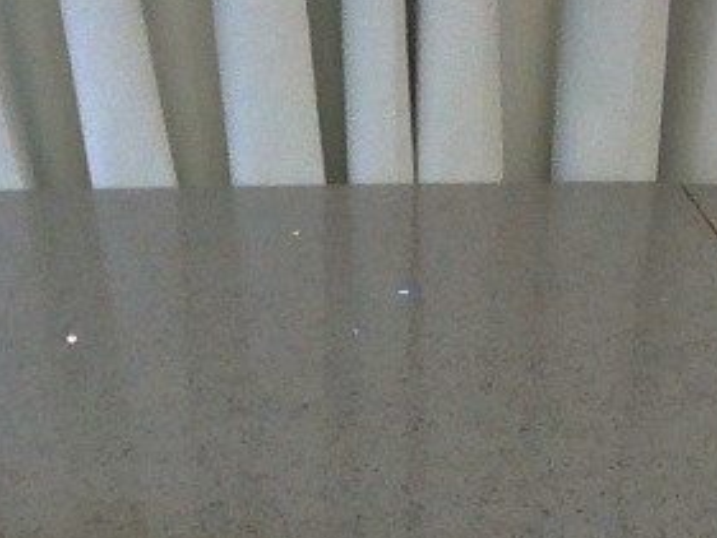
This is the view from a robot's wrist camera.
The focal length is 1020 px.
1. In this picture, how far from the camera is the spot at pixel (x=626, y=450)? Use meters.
Looks like 0.408 meters.
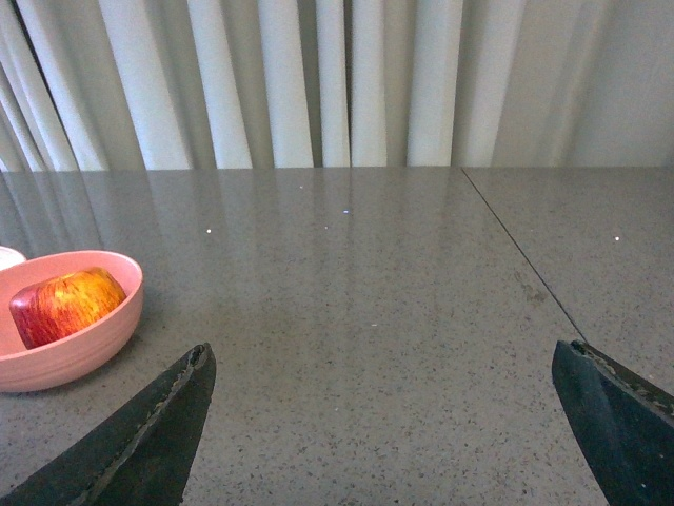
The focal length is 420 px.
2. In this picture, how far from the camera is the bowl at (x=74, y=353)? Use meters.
Looks like 0.265 meters.
